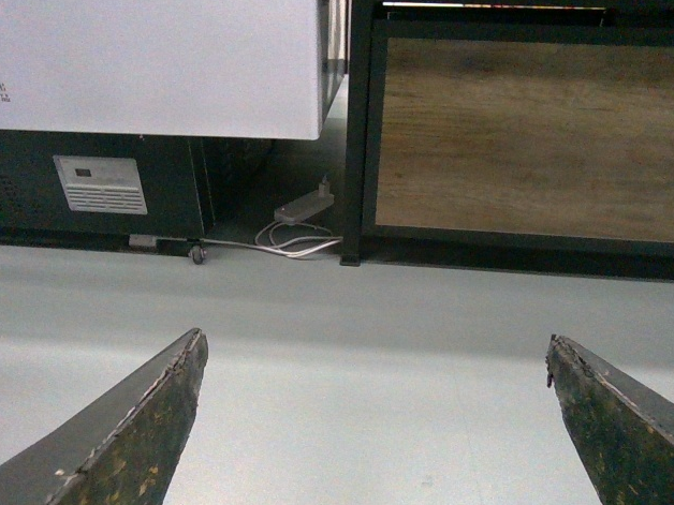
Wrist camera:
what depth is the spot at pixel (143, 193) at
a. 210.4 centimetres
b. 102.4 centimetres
b
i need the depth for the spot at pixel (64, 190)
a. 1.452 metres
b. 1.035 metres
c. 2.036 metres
b
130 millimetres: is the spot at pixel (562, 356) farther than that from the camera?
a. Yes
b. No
b
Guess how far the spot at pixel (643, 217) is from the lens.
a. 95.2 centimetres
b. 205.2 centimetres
a
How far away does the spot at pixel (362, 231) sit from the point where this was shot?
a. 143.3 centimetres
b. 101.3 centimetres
b
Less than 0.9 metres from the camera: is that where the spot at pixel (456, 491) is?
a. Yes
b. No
a
